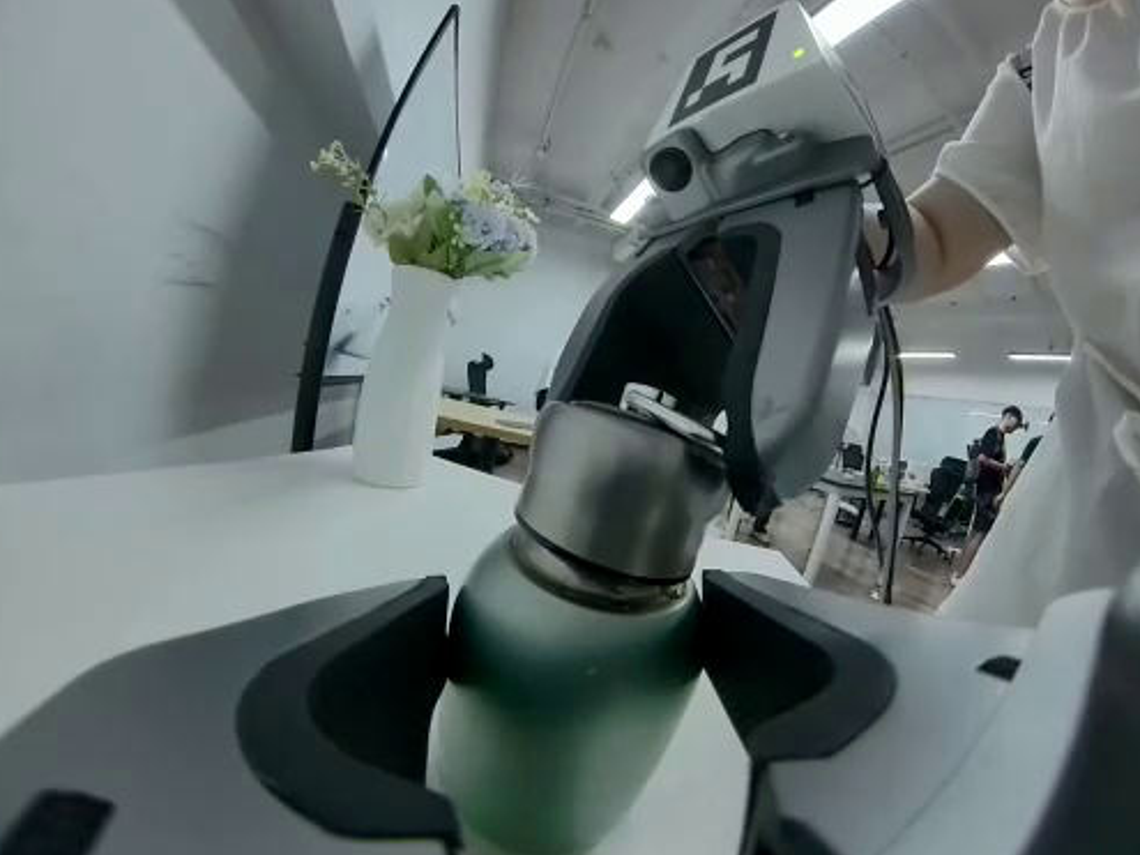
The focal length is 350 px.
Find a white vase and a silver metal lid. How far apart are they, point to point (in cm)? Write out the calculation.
White vase: at (397, 402), depth ≈ 34.6 cm
Silver metal lid: at (622, 494), depth ≈ 8.5 cm
Difference across the image ≈ 20.0 cm
Depth difference = 34.6 - 8.5 = 26.1 cm
Total distance = sqrt(difference across the image^2 + depth difference^2) = sqrt(20.0^2 + 26.1^2) = 32.9 cm
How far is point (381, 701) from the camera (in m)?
0.062
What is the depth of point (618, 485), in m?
0.085
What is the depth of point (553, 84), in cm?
217.3
